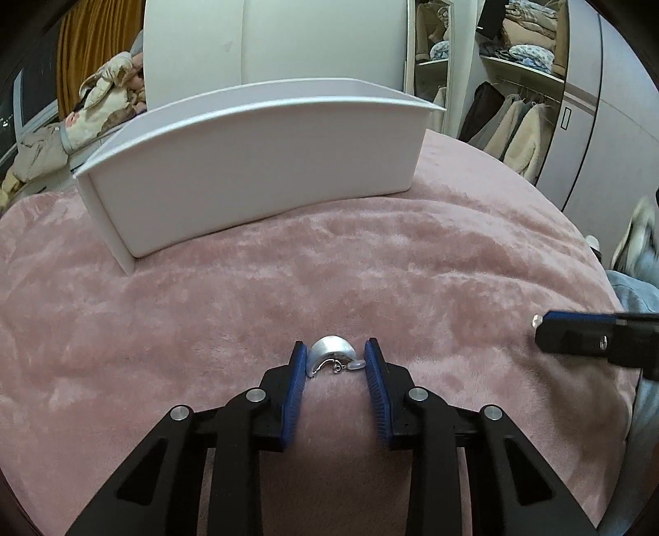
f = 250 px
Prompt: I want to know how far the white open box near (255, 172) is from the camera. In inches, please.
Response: 6.5 inches

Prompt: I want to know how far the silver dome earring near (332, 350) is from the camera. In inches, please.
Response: 4.6 inches

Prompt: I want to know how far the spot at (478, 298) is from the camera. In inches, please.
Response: 5.9 inches

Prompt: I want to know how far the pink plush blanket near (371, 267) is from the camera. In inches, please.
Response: 6.4 inches

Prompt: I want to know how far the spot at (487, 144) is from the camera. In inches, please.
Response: 47.4 inches

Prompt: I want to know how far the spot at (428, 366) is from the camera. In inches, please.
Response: 4.7 inches

